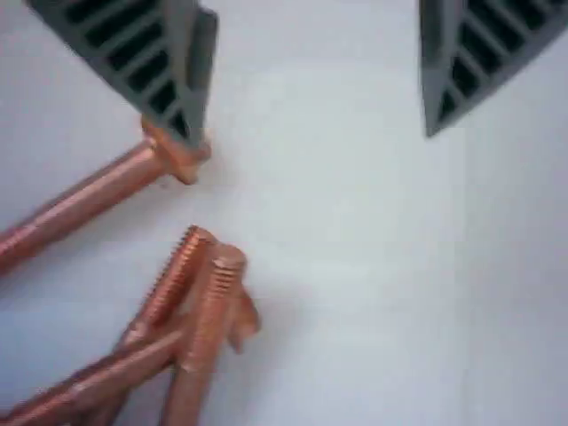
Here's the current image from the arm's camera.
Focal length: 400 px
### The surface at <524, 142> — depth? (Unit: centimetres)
23.1 centimetres

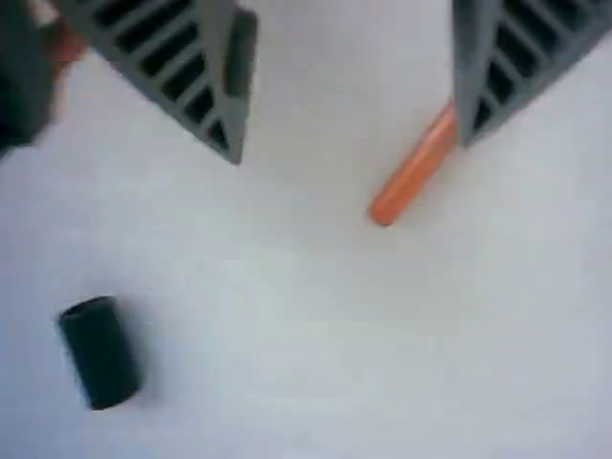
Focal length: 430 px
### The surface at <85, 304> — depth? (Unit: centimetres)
24.1 centimetres

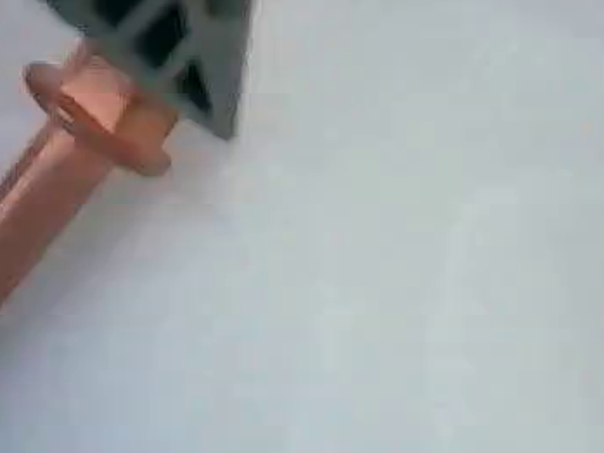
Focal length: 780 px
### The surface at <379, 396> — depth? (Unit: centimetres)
22.1 centimetres

